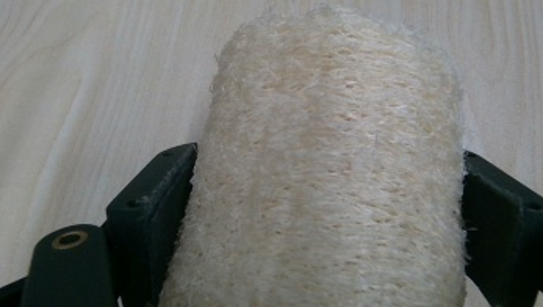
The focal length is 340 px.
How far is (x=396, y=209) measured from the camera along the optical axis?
5.8 cm

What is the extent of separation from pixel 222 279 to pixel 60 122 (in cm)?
10.2

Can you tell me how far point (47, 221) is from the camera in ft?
0.374

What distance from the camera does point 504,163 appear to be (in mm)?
120

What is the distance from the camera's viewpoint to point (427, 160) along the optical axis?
6.4 centimetres

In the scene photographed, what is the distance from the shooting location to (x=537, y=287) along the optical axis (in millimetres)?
67

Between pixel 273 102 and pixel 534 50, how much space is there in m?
0.136

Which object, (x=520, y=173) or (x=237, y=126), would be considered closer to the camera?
(x=237, y=126)

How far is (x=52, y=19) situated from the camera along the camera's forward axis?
0.470 feet

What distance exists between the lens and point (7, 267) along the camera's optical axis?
0.358 ft

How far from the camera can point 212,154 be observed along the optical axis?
0.072 m

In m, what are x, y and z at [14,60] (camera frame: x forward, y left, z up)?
(0.136, 0.102, 0.037)

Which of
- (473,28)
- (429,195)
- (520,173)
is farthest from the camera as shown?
(473,28)

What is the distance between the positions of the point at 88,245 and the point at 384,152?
5.7 cm

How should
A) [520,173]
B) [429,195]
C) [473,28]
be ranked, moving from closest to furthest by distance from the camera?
1. [429,195]
2. [520,173]
3. [473,28]

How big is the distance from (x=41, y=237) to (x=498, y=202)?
0.130 metres

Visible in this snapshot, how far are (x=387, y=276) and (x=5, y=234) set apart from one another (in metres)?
0.120

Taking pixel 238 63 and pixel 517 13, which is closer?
pixel 238 63

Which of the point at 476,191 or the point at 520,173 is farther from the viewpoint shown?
the point at 520,173

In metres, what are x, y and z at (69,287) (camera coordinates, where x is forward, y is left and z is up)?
(0.054, 0.031, -0.021)

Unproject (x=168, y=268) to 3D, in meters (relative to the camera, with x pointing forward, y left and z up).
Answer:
(0.072, 0.021, -0.024)

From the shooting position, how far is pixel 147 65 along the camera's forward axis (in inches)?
5.34
